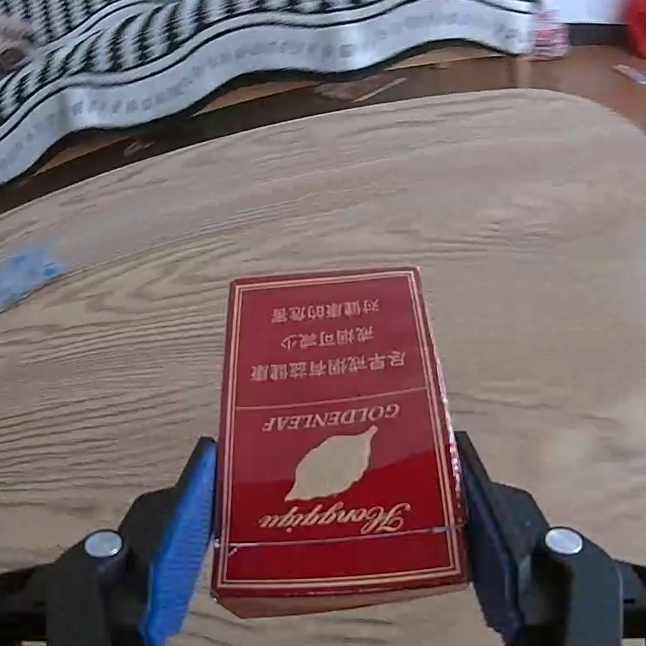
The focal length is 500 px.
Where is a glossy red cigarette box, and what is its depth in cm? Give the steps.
Position in the image: (335, 434)
Opposite edges: (218, 449), (452, 432)
Span in pixels = sqrt((452 - 218)**2 + (449 - 432)**2) = 235 px
Actual span ~ 5.4 cm
Distance from the camera = focal length * actual span / span in pixels = 500 * 5.4 / 235 = 11.5 cm
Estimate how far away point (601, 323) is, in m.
0.249
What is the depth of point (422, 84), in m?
1.502
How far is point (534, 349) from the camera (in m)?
0.247
